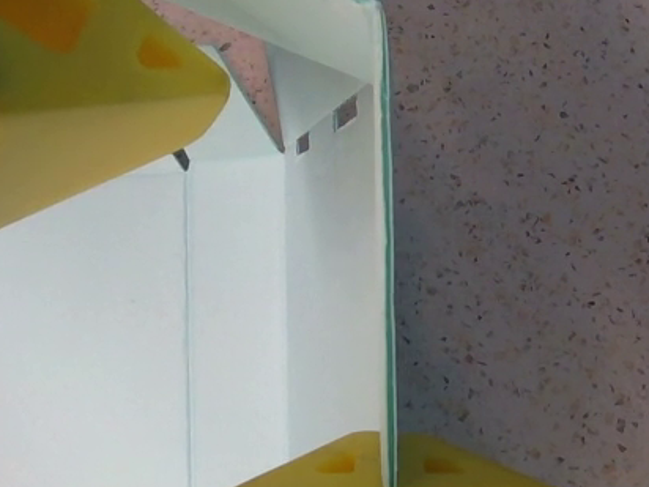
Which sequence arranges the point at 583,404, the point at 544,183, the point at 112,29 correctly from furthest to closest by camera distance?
the point at 544,183 → the point at 583,404 → the point at 112,29

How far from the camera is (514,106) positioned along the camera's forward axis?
9.71 inches

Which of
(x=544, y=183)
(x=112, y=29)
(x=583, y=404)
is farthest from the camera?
(x=544, y=183)

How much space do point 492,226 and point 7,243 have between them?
0.638 ft

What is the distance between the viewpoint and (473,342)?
0.750 feet

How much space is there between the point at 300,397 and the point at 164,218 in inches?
3.50

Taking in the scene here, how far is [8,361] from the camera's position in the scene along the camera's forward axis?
10.01 inches

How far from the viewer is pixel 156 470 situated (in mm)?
237

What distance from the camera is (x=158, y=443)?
0.782ft

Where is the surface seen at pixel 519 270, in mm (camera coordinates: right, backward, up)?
(75, -232, -10)

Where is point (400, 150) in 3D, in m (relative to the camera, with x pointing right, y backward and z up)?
(0.032, -0.251, 0.038)

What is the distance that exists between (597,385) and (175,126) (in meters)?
0.191

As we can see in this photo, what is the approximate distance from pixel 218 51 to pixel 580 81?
0.499 ft

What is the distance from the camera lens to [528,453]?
217 millimetres

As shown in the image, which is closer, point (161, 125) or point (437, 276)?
point (161, 125)

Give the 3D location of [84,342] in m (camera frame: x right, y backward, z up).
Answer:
(-0.093, -0.249, -0.039)

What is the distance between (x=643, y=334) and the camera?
218mm

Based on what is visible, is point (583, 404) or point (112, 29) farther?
point (583, 404)

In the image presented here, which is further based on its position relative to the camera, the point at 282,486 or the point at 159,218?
the point at 159,218

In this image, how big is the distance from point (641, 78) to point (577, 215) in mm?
65

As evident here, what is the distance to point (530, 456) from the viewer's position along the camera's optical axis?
0.217m

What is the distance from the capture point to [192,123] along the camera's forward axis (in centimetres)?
8.9
